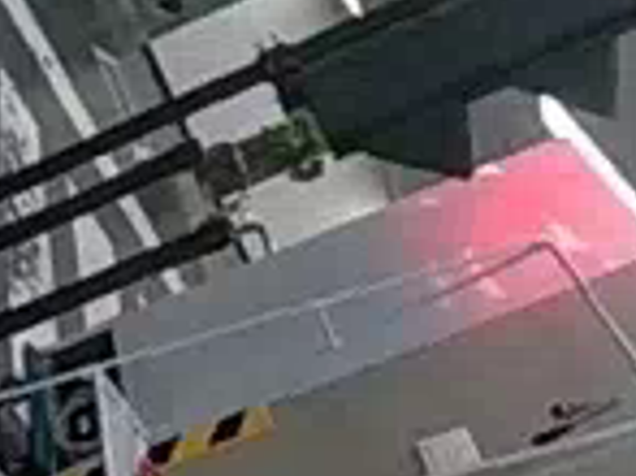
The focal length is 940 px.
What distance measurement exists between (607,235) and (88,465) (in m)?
1.494

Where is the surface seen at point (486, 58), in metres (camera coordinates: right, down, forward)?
(0.348, -0.378, 2.118)

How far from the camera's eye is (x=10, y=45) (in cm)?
481.6

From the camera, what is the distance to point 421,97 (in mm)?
2126

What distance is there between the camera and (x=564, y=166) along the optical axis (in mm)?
2800

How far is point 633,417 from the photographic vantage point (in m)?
2.148

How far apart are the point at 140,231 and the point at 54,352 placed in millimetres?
3958

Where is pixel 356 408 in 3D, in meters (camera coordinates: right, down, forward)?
(0.090, 0.427, 2.349)

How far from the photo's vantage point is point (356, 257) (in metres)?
2.743

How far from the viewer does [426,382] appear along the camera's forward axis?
7.732 feet

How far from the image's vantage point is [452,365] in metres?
2.373

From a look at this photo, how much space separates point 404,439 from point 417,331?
331 mm

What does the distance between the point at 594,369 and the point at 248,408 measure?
0.844 meters

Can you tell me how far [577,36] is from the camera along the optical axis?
2115 millimetres

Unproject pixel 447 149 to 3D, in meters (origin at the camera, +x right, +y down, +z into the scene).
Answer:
(0.286, -0.198, 2.248)

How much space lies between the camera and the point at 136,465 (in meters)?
2.134

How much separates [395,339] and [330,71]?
29.17 inches
